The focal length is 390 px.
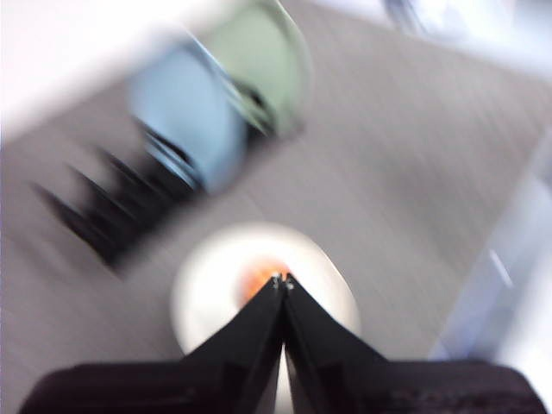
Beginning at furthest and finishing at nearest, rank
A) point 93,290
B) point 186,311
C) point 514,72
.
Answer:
point 514,72, point 93,290, point 186,311

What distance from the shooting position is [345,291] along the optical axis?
486 mm

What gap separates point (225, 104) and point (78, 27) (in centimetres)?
40.8

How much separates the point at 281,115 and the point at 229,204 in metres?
0.181

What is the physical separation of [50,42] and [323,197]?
0.574 meters

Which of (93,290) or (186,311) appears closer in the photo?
(186,311)

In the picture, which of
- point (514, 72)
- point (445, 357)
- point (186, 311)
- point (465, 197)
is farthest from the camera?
point (514, 72)

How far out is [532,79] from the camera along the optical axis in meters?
0.778

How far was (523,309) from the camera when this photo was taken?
0.471 meters

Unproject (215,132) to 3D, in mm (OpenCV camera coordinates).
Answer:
(-97, -109, 566)

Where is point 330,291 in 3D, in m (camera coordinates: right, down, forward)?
(0.060, 0.103, 0.483)

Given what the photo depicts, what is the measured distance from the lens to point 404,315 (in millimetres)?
475

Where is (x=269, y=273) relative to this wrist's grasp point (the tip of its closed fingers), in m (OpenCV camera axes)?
(-0.017, 0.059, 0.373)

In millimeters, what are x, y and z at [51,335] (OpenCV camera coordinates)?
(-282, 157, 479)

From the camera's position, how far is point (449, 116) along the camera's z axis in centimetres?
71.7

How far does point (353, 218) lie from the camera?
0.573 m

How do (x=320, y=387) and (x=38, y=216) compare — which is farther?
(x=38, y=216)

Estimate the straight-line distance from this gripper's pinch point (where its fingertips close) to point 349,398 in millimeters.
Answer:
81

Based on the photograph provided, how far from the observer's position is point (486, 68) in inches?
31.68

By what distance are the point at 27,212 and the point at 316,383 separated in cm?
68.1

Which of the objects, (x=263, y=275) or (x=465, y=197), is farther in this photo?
(x=465, y=197)

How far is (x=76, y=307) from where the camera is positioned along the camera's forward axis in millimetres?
503

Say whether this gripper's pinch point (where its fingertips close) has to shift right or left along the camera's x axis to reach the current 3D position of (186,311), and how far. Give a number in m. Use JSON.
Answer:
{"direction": "left", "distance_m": 0.117}

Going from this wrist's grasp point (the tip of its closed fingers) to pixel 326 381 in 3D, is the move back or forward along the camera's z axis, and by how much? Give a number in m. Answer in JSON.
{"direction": "back", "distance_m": 0.066}

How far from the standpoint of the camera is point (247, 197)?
60.7 centimetres

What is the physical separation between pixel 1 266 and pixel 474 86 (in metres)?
0.861

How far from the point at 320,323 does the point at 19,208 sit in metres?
0.684
